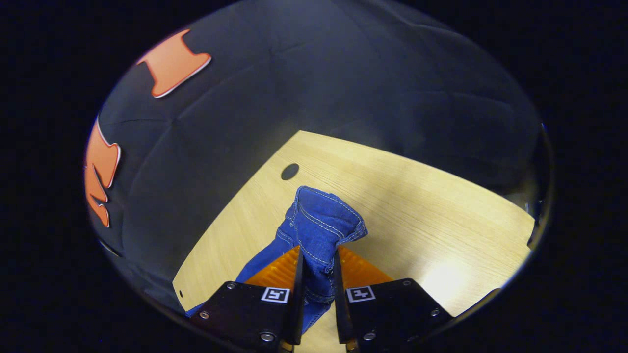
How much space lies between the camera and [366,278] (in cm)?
8.0

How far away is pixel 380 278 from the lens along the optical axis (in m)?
0.076

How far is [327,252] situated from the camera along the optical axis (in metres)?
0.118

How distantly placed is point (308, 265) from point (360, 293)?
6.3 cm

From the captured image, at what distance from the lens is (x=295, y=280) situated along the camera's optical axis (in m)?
0.083

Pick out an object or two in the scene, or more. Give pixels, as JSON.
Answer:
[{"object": "jeans", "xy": [318, 220]}, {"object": "table", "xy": [417, 195]}]

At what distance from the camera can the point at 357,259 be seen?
11.0 cm

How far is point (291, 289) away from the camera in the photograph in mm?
71

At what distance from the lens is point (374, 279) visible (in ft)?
0.251

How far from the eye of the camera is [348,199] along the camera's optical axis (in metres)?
0.245

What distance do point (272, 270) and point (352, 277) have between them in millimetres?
61

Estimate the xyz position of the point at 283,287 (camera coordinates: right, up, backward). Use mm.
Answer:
(-20, -74, -74)

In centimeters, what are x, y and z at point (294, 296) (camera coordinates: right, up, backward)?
(-1.2, -7.5, -6.4)
